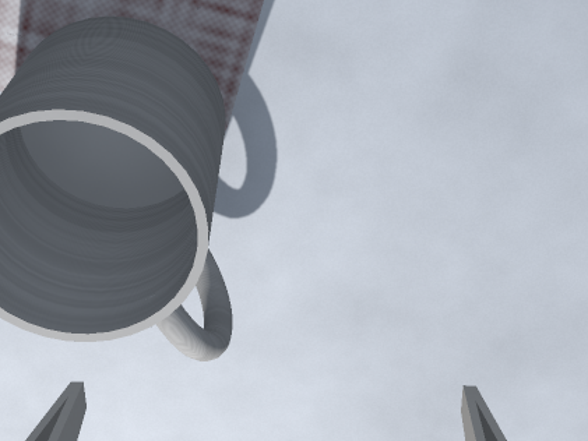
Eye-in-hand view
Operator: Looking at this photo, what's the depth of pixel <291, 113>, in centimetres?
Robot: 33.9
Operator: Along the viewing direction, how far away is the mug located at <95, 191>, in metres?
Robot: 0.350
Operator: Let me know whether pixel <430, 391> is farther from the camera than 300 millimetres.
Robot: yes
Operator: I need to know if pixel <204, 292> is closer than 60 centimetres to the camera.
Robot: yes
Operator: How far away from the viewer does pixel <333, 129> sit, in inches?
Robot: 13.5
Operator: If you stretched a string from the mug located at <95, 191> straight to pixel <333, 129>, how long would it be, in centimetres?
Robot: 8.9
